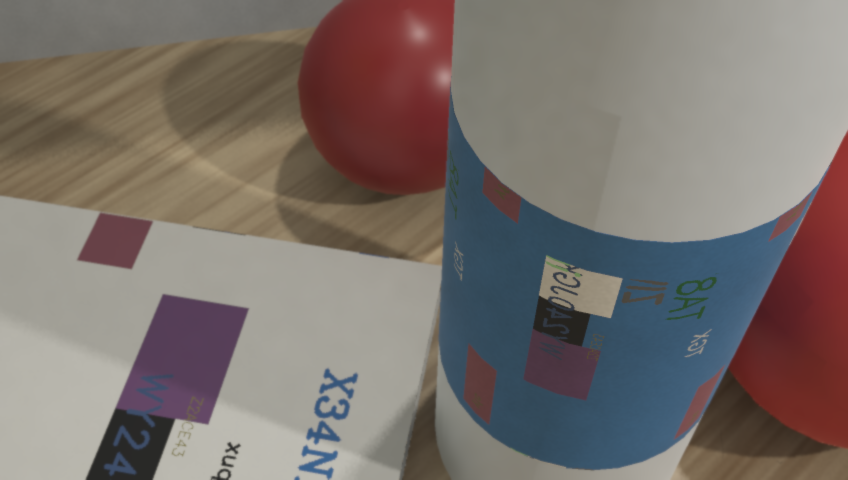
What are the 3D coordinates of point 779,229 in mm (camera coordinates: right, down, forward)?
(52, -2, 145)

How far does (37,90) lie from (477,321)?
20.2cm

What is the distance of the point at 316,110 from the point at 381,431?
85 millimetres

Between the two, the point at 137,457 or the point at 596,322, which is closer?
the point at 596,322

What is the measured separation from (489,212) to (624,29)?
0.044 meters

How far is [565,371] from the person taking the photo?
17.0 centimetres

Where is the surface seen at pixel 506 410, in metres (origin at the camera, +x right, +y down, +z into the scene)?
(0.016, 0.032, 0.190)

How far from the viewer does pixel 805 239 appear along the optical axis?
0.206 metres

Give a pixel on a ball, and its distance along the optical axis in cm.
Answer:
(381, 92), 24.9 cm

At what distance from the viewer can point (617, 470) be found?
0.654 ft

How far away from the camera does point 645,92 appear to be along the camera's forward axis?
0.119 metres

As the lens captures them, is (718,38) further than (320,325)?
No

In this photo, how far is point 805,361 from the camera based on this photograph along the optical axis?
20.7 centimetres

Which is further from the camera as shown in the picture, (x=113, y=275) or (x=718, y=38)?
(x=113, y=275)

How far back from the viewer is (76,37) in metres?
0.321

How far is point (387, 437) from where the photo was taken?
0.235 m

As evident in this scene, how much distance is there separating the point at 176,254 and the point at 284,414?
57 millimetres

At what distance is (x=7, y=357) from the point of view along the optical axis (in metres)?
0.247
